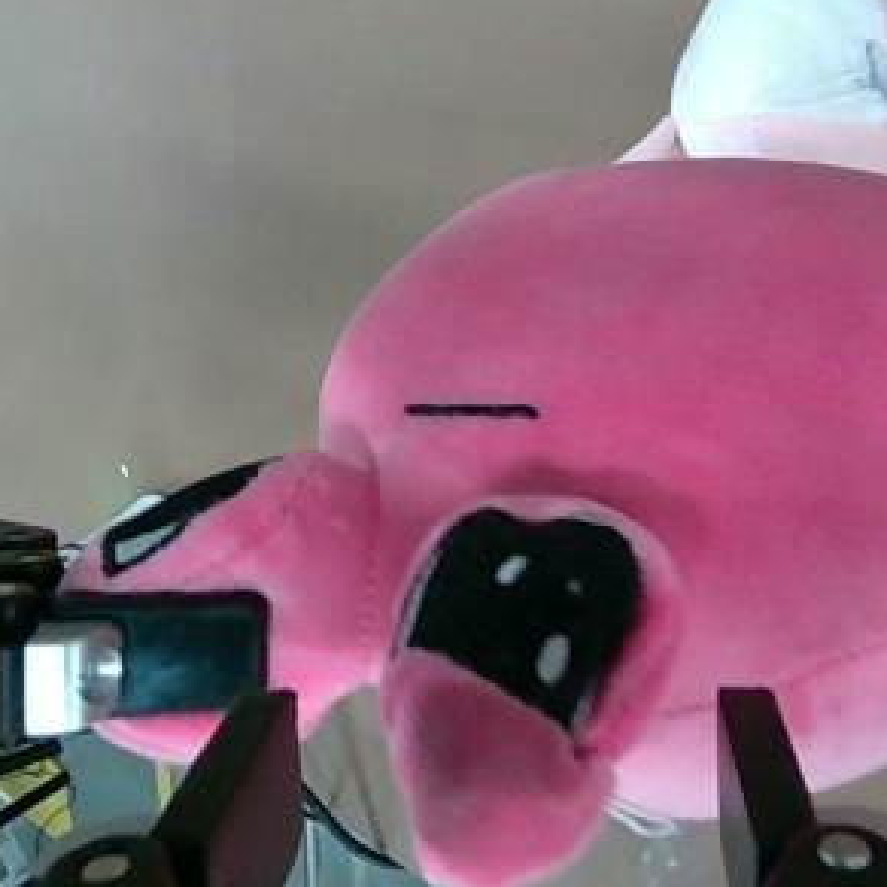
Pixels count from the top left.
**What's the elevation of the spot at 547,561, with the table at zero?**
approx. 448 mm

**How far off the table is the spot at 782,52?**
approx. 166 mm

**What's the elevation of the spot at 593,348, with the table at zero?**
approx. 405 mm

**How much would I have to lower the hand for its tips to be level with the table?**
approx. 463 mm

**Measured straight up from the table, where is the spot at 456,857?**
approx. 479 mm

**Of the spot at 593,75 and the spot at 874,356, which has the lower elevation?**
the spot at 593,75

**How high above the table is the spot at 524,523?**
approx. 444 mm

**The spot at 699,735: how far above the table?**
approx. 423 mm

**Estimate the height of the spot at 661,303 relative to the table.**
approx. 391 mm

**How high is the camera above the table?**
approx. 565 mm

